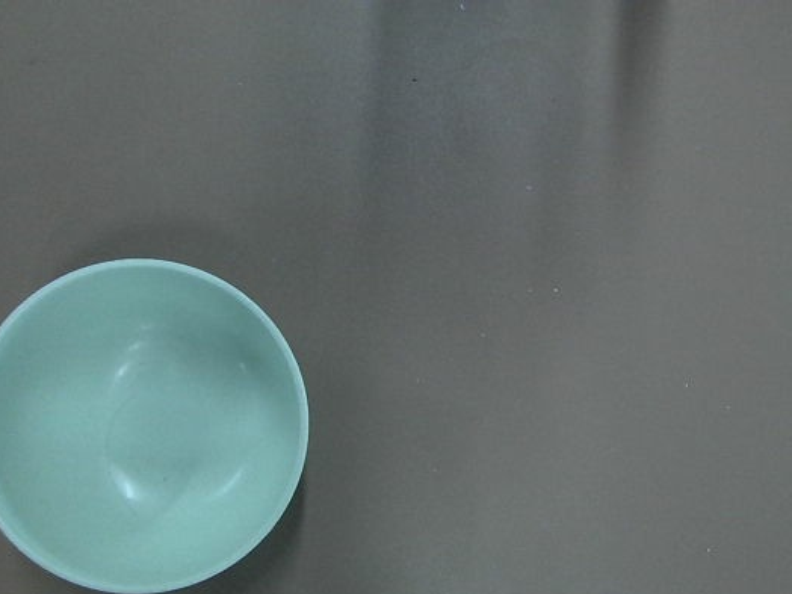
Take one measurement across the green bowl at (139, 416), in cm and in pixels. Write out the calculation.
Actual size ≈ 13.6 cm
Edge pixels: (139, 260), (139, 591)
Size in pixels = 591 - 260 = 331 px
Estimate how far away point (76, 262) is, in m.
0.334
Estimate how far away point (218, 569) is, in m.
0.284
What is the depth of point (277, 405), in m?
0.315
